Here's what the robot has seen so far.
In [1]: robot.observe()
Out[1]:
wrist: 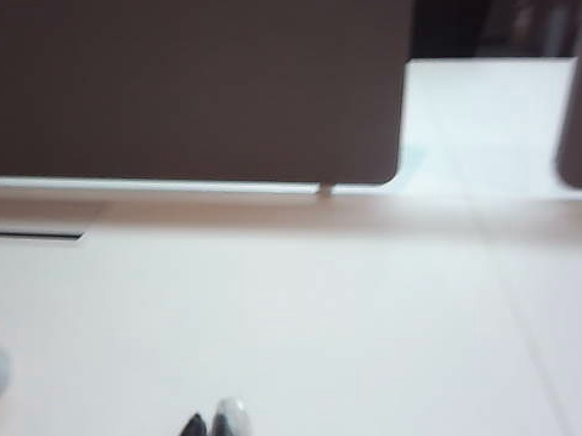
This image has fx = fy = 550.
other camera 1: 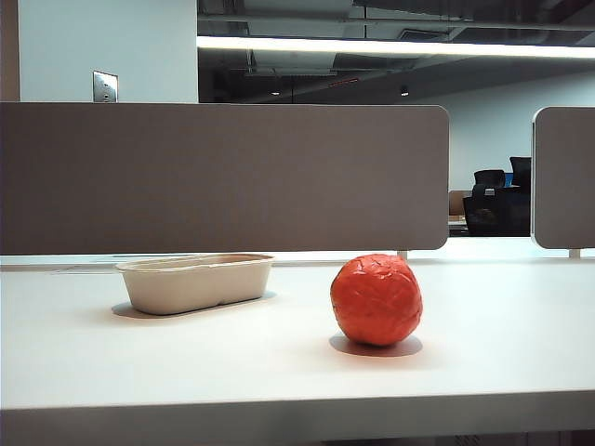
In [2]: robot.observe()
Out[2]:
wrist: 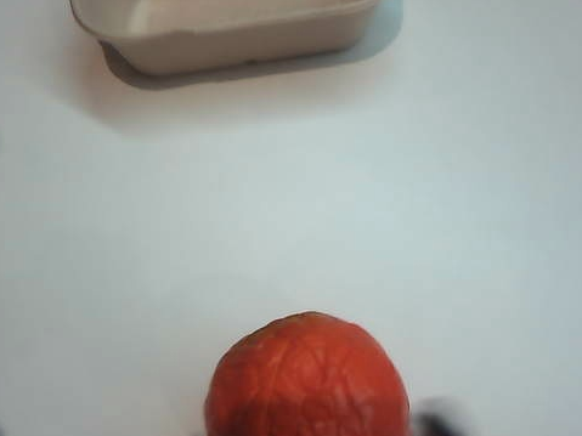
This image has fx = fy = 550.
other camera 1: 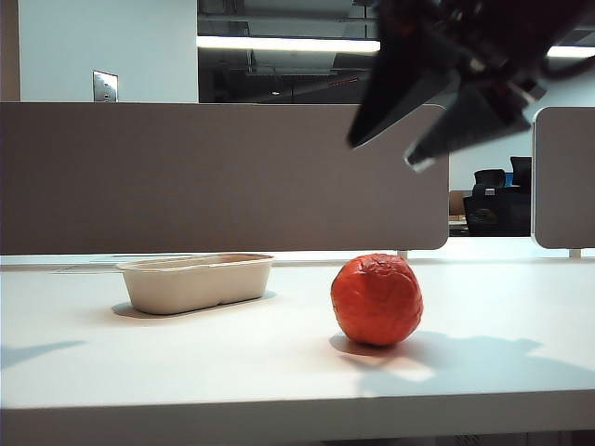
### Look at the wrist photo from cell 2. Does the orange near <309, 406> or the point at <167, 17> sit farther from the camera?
Of the orange near <309, 406> and the point at <167, 17>, the more remote from the camera is the point at <167, 17>.

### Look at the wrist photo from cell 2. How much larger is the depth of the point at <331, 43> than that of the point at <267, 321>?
Along the optical axis, the point at <331, 43> is offset behind the point at <267, 321> by 6.0 centimeters.

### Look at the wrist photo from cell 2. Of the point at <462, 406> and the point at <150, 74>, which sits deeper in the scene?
Of the point at <462, 406> and the point at <150, 74>, the more remote from the camera is the point at <150, 74>.

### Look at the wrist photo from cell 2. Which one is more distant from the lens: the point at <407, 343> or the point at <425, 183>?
Between the point at <407, 343> and the point at <425, 183>, the one lying at greater depth is the point at <425, 183>.

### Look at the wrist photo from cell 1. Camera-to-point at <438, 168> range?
Seen from the camera, the point at <438, 168> lies at a depth of 89.2 centimeters.

